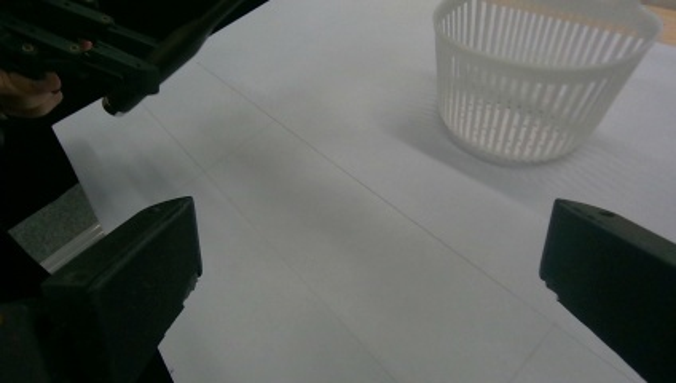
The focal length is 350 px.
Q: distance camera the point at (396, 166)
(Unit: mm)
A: about 305 millimeters
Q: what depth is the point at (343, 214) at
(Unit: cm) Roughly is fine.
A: about 29 centimeters
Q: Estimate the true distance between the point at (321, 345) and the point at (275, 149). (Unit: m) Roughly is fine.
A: about 0.20 meters
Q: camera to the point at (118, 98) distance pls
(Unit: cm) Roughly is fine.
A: about 23 centimeters
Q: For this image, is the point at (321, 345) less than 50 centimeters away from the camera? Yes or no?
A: yes
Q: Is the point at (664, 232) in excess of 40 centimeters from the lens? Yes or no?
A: no
